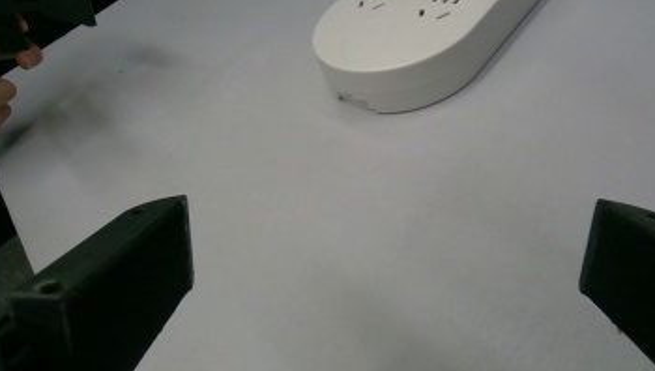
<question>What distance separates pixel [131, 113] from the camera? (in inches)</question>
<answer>12.7 in</answer>
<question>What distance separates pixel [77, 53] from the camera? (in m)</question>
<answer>0.439 m</answer>
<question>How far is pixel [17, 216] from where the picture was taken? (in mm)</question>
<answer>289 mm</answer>
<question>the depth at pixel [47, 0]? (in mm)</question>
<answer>298 mm</answer>
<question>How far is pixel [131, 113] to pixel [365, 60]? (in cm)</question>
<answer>20.8 cm</answer>
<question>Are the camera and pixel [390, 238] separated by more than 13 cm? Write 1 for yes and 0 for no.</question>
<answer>1</answer>
